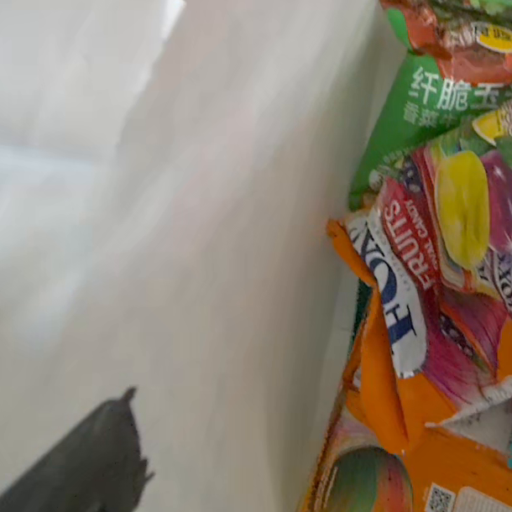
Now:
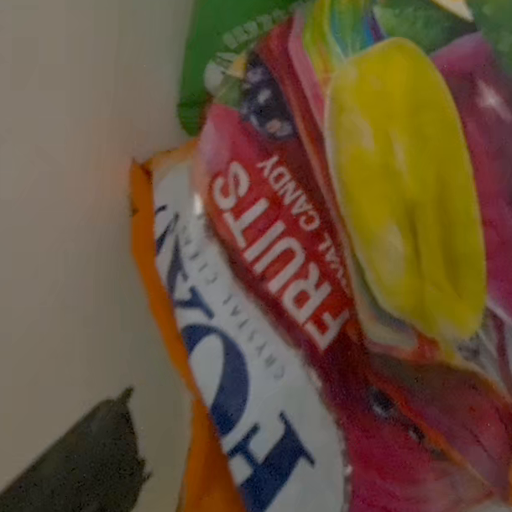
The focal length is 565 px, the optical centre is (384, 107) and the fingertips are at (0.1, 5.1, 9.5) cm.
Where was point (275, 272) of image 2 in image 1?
[406, 251]
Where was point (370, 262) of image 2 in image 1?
[447, 236]
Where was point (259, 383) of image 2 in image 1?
[400, 288]
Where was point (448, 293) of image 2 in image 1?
[475, 243]
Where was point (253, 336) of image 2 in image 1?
[399, 270]
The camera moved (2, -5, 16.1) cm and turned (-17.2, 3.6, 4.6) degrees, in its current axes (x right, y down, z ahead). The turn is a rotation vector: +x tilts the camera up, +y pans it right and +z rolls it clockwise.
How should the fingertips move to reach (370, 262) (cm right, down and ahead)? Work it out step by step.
Same point in image 1: (447, 236)
Lens distortion: small
Without the rotation = (447, 236) rotated by (17.2, -3.6, -4.6) degrees = (413, 60)
Shift in y = 60 - 262 = -202 px
Pixels from centre = 60 - 107 = -47 px
Depth = (focal length * move down - pixels from centre * move ahead) / shift = (565 * (-5) - (-47) * 16.1) / (-202) = (-2825 - (-756.7)) / (-202) = -2068.3 / (-202) = 10.2 cm
Right of the camera ~ -0.2 cm
Down from the camera ~ 2.6 cm
Offset = (right, down, depth) - fingertips = (-0.2, 2.6, 10.2) - (0.1, 5.1, 9.5) = (-0.3, -2.5, 0.7) cm
If I closed now, would that point be between the fingertips? no
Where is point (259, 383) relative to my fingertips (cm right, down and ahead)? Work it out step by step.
Same point in image 1: (400, 288)
Lens distortion: small
Without the rotation = (400, 288) rotated by (17.2, -3.6, -4.6) degrees = (371, 112)
Shift in y = 112 - 383 = -271 px
Pixels from centre = 112 - 107 = 5 px
Depth = (focal length * move down - pixels from centre * move ahead) / shift = (565 * (-5) - 5 * 16.1) / (-271) = (-2825 - 80.5) / (-271) = -2905.5 / (-271) = 10.7 cm
Right of the camera ~ -2.4 cm
Down from the camera ~ 4.9 cm
Offset = (right, down, depth) - fingertips = (-2.4, 4.9, 10.7) - (0.1, 5.1, 9.5) = (-2.5, -0.2, 1.2) cm
If I closed now, would that point be between the fingertips? maybe
